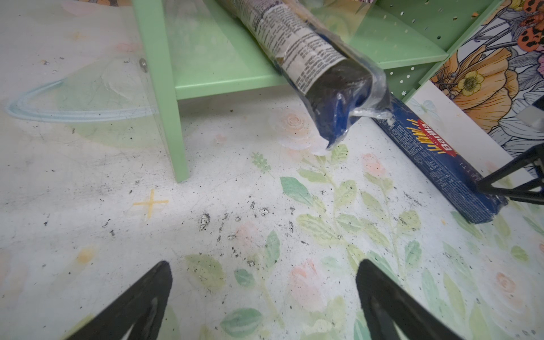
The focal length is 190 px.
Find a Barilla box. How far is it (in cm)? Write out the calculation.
Pixel: (450, 172)
Endpoints: (426, 175), (452, 148)
Apparent size = √((452 - 426)² + (175 - 148)²) = 37 px
True size ≈ 6.2 cm
Depth = focal length · true size / apparent size = 190 · 6.2 / 37 = 31.8 cm
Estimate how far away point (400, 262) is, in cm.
24.2
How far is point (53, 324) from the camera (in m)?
0.143
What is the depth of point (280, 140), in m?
0.305
